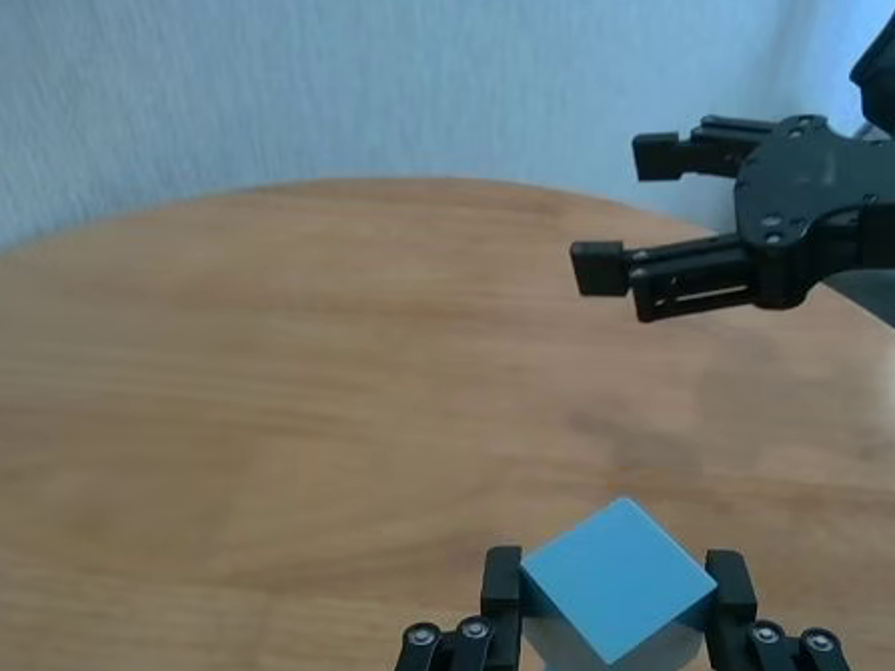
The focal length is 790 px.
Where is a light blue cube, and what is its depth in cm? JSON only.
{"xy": [617, 595], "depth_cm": 16.0}
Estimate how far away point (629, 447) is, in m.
0.337
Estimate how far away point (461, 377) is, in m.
0.365
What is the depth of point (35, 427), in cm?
33.0
